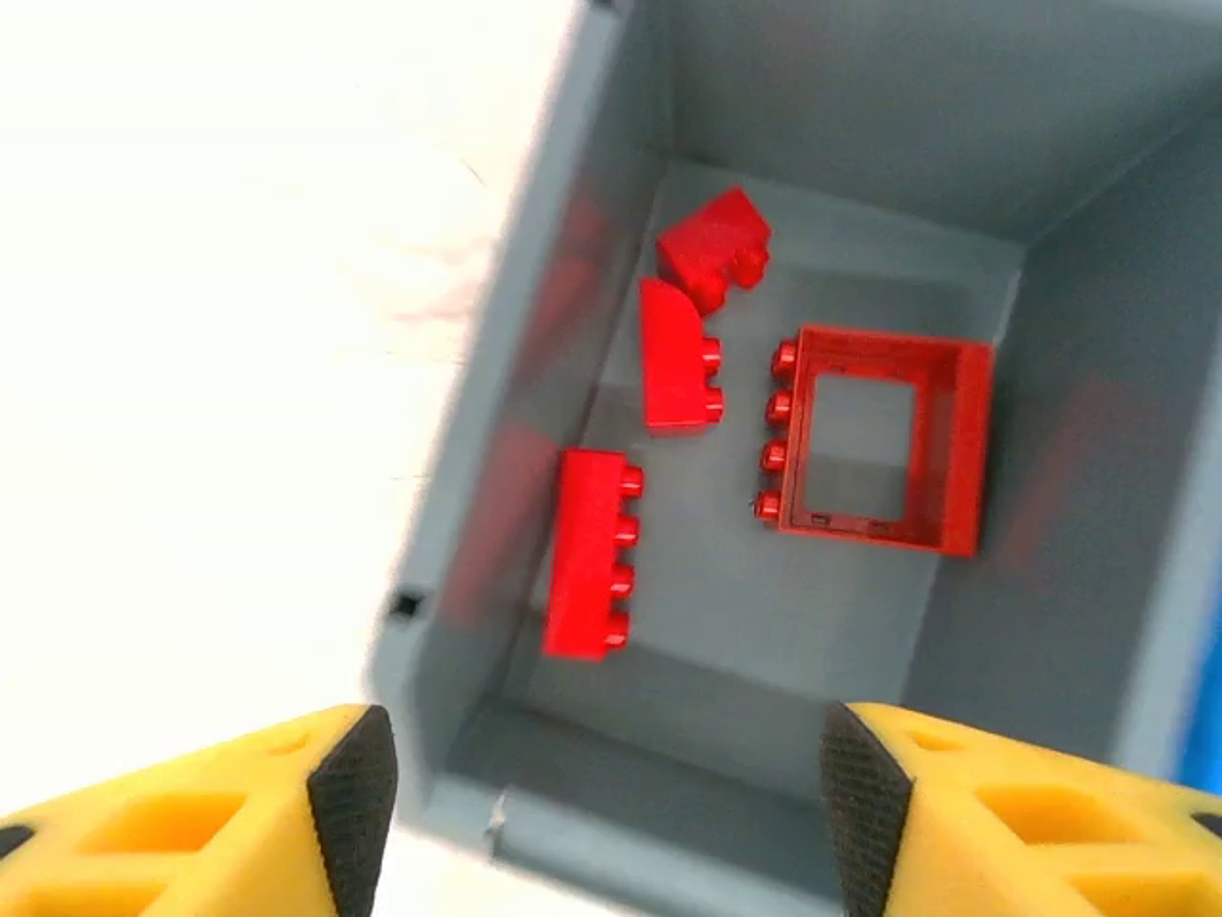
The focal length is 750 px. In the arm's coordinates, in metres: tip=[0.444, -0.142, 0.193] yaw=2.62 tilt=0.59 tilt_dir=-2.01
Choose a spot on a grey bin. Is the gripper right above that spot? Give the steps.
Grey bin: pixel (986, 170)
Spot straight below the gripper: (628, 636)
Gap right in the image ≈ 0.108 m
Gap up in the image ≈ 0.137 m
Image right, in the arm's axes = (cos(yaw), sin(yaw)) = (cos(2.62), sin(2.62)) = (-0.867, 0.498)
Image up, in the arm's axes = (-sin(yaw), cos(yaw)) = (-0.498, -0.867)
Move = gap right × image right + gap up × image up = 0.108 × (-0.867, 0.498) + 0.137 × (-0.498, -0.867) = (-0.162, -0.065) m
New position = tip + move = (0.444, -0.142) + (-0.162, -0.065) = (0.282, -0.207) m
Distance to move = √((-0.162)² + (-0.065)²) = 0.175 m
Lined up (within 0.02 m)? 0.175 ≥ 0.02, so no
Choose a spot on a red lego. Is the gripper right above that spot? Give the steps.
Red lego: pixel (583, 629)
Spot straight below the gripper: (628, 636)
Gap right in the image ≈ -0.014 m
Gap up in the image ≈ 0.002 m
Image right, in the arm's axes = (cos(yaw), sin(yaw)) = (cos(2.62), sin(2.62)) = (-0.867, 0.498)
Image up, in the arm's axes = (-sin(yaw), cos(yaw)) = (-0.498, -0.867)
Move = gap right × image right + gap up × image up = -0.014 × (-0.867, 0.498) + 0.002 × (-0.498, -0.867) = (0.011, -0.009) m
New position = tip + move = (0.444, -0.142) + (0.011, -0.009) = (0.455, -0.151) m
Distance to move = √(0.011² + (-0.009)²) = 0.014 m
Lined up (within 0.02 m)? 0.014 < 0.02, so yes
